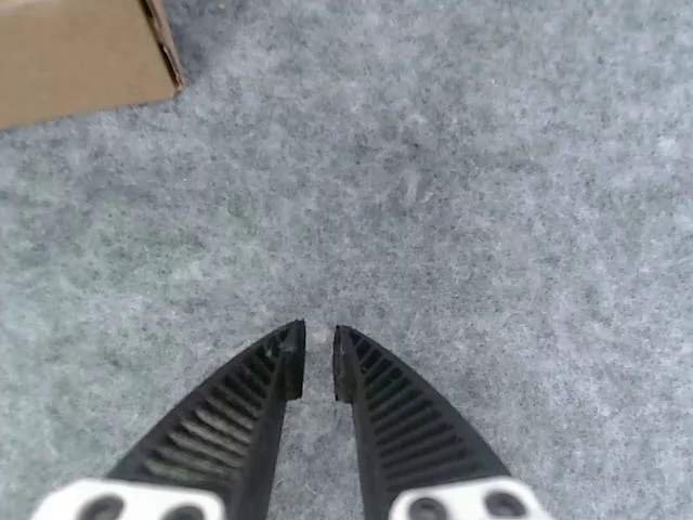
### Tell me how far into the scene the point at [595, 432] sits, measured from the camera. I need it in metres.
0.210 m

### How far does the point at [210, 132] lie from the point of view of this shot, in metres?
0.199 m

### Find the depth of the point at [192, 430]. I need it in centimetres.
9.2 cm

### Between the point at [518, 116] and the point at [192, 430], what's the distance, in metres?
0.187 m

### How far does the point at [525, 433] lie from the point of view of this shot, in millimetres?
206 mm

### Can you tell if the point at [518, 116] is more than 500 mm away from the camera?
no

